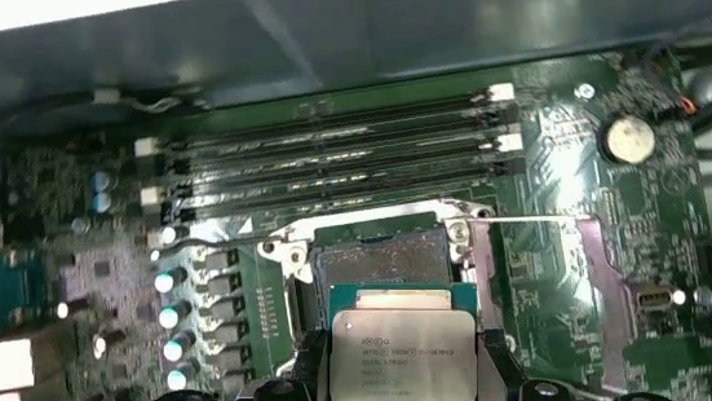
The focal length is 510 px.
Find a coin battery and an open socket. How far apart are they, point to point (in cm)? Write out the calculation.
Coin battery: pixel (628, 140), depth ≈ 21.6 cm
Open socket: pixel (380, 250), depth ≈ 21.9 cm
Offset in the image plane ≈ 11.5 cm
Depth offset = 21.9 - 21.6 = 0.3 cm
Distance = √(offset in the image plane² + depth offset²) = √(11.5² + 0.3²) = 11.5 cm
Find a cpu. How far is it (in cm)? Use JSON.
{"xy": [398, 374], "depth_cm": 15.0}
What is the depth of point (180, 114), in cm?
22.6
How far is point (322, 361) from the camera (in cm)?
13.9
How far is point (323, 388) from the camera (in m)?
0.135
